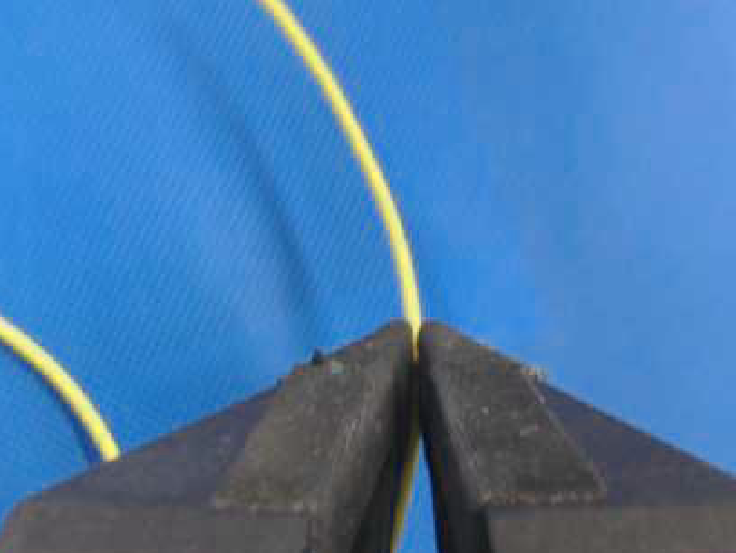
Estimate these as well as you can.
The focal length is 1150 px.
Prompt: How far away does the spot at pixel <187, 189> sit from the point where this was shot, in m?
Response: 0.196

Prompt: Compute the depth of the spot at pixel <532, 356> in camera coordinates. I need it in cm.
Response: 19.9

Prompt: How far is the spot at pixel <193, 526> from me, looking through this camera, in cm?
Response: 7.4

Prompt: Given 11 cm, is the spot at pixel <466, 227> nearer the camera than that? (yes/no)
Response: no

